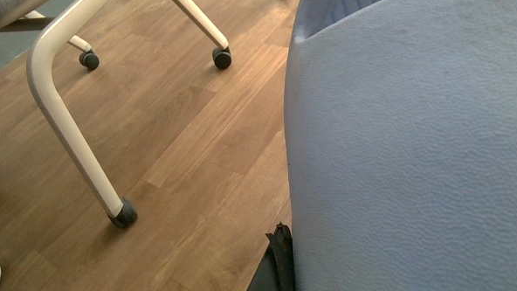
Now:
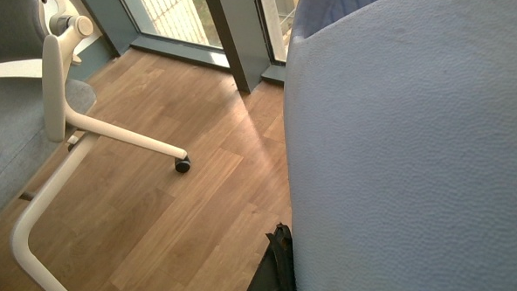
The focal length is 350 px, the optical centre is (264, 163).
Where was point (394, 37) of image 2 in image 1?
on the gripper
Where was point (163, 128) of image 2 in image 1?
hidden
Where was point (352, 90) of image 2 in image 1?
on the gripper
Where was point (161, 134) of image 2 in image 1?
hidden
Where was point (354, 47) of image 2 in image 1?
on the gripper
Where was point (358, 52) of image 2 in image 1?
on the gripper
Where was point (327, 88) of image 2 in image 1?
on the gripper
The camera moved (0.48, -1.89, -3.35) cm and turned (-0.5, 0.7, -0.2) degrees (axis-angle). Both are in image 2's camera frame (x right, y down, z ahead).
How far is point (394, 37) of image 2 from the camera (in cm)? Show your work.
In image 1: it moves with the camera, so can't triangulate
Depth by eye ≈ 6.9 cm
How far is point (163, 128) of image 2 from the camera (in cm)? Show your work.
In image 1: hidden, so can't triangulate
Depth by eye ≈ 125.9 cm
